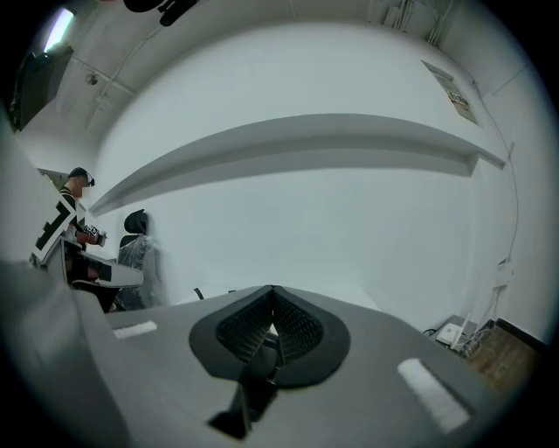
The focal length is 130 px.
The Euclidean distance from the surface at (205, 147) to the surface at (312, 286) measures 85.7 centimetres.
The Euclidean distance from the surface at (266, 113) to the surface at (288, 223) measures 46.6 centimetres.
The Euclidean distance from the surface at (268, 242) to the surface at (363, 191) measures 49.5 centimetres.
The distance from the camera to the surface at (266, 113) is 42.9 centimetres.
